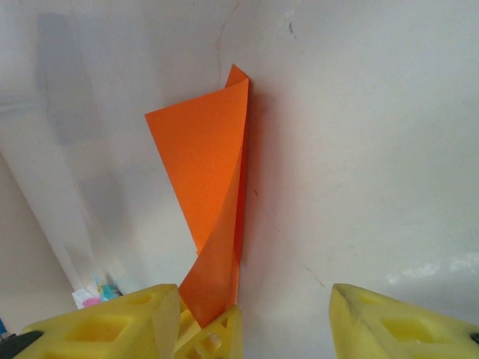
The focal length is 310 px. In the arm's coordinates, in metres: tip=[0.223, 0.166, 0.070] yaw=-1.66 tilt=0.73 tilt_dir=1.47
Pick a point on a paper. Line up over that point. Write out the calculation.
Paper: at (199, 133)
Going straight down, the gripper lands at: (348, 222)
Error right in the picture ≈ -0.090 m
Error up in the picture ≈ 0.023 m
Picture right, in the arm's axes = (cos(yaw), sin(yaw)) = (cos(-1.66), sin(-1.66)) = (-0.089, -0.996)
Picture up, in the arm's axes = (-sin(yaw), cos(yaw)) = (0.996, -0.089)
Move = error right × picture right + error up × picture up = -0.090 × (-0.089, -0.996) + 0.023 × (0.996, -0.089) = (0.031, 0.088) m
Target = tip + move = (0.223, 0.166) + (0.031, 0.088) = (0.254, 0.254) m
Length of the move = √(0.031² + 0.088²) = 0.093 m
Lined up before the move (within 0.02 m)? 0.093 ≥ 0.02, so no
